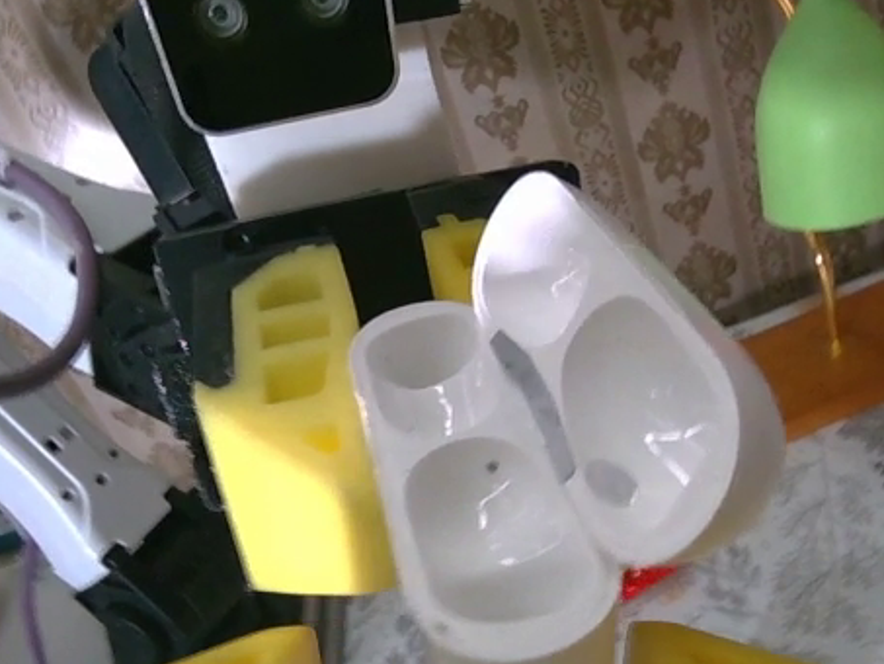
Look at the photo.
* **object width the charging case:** 4 cm
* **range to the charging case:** 8 cm
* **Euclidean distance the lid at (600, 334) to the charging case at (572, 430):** 1 cm
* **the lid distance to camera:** 8 cm
